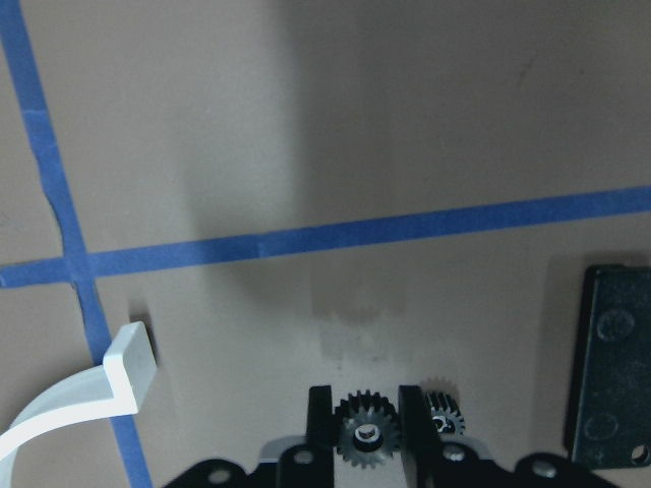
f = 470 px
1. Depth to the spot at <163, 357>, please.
~0.193 meters.
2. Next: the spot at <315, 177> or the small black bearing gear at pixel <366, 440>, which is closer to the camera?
The small black bearing gear at pixel <366, 440>.
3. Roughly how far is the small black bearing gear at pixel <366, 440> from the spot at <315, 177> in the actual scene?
~0.091 meters.
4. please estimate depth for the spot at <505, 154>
~0.171 meters.
